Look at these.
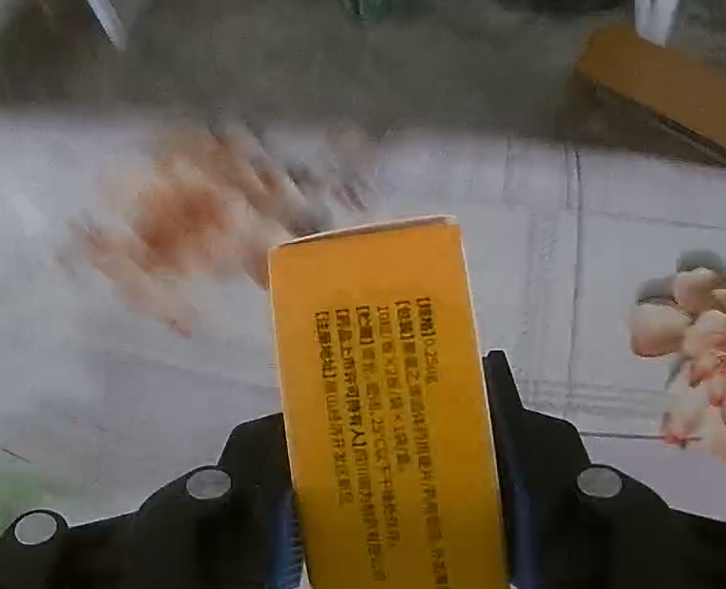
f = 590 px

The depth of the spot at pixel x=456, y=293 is 3.6 in.
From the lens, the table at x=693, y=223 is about 9.7 in away.
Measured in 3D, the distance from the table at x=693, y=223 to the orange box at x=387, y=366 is 8.8 in.
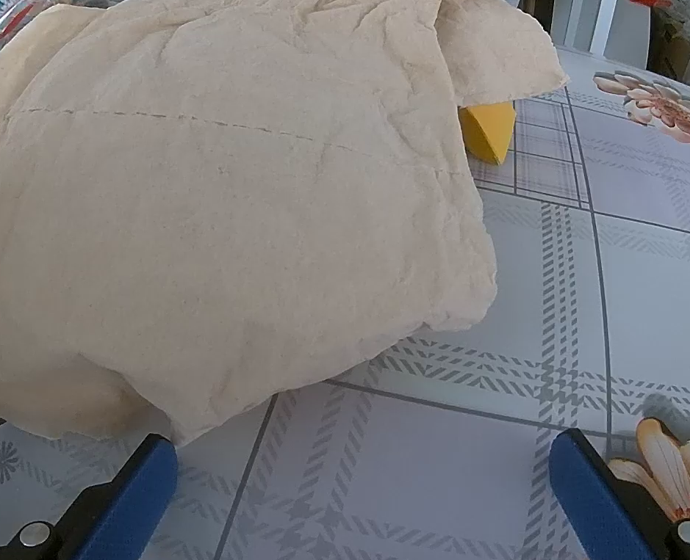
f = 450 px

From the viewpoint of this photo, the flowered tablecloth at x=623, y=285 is 5.9 in away.
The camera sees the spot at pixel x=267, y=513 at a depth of 4.3 in.
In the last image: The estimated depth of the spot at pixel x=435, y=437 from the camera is 4.8 in.
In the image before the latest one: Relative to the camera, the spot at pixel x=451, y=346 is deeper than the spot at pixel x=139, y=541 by 0.8 in.
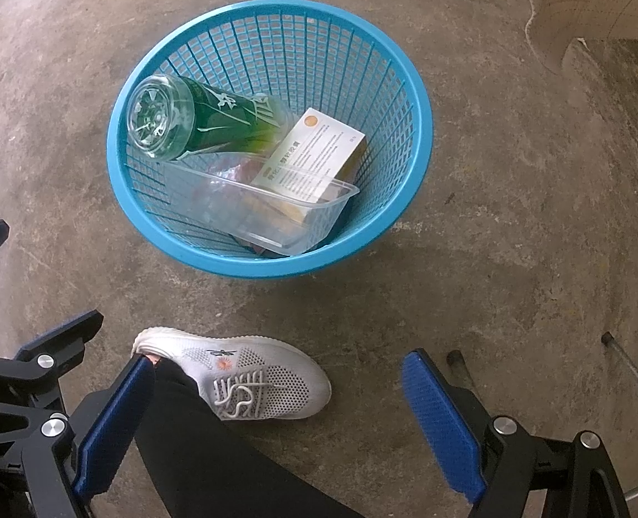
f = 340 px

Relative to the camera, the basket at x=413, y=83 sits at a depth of 8.9 in.
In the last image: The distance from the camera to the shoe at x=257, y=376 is 14.0 in.
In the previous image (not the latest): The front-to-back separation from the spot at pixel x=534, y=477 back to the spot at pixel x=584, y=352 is 0.9 in.
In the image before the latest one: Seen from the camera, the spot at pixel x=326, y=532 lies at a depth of 4.2 in.
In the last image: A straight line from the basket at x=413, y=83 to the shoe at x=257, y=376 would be 12.7 in long.
